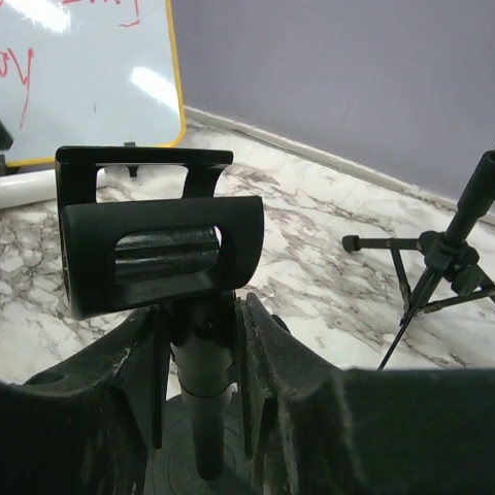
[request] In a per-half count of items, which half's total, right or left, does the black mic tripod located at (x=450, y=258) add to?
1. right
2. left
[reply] 1.
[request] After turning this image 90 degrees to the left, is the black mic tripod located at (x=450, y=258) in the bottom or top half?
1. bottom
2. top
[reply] 2.
